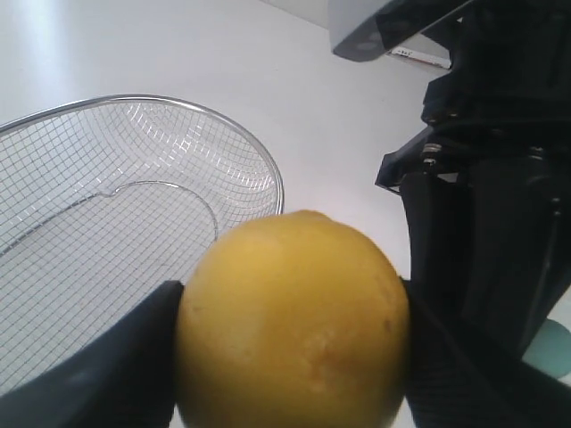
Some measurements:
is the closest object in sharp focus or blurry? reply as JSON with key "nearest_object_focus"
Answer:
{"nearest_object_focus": "blurry"}
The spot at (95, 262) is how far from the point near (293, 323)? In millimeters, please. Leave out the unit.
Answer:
269
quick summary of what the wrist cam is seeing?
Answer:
A black gripper is up close with a rounded yellow-orange object, with a wire mesh basket on a pale surface to the left.
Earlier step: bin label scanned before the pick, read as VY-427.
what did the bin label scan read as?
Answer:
The bin label read VY-427.
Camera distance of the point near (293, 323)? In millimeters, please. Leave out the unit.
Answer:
86
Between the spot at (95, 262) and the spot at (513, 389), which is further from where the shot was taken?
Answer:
spot at (95, 262)
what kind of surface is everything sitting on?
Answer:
It's a plain, pale, smooth surface, like a white tabletop.
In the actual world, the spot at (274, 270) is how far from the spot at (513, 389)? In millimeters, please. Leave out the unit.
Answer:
47
